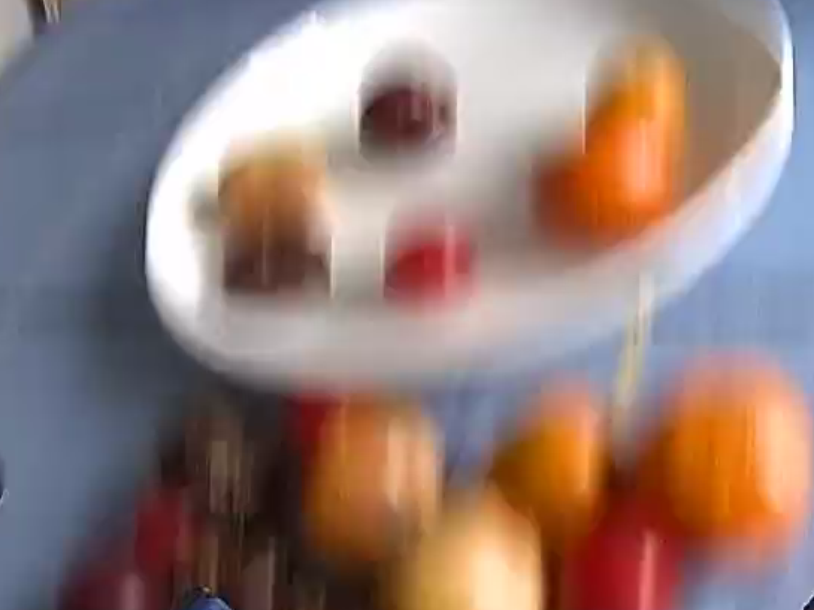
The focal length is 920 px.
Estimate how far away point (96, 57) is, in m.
0.589
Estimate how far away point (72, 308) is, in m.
0.392
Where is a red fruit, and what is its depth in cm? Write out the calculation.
Position in the image: (620, 579)
Edge pixels: (564, 561), (679, 587)
Apparent size = sqrt((679 - 564)^2 + (587 - 561)^2) = 118 px
Real size: about 2.8 cm
Distance from the camera = focal length * real size / apparent size = 920 * 2.8 / 118 = 21.8 cm
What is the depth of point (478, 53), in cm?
41.3
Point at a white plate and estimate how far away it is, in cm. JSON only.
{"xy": [520, 26], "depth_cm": 41.0}
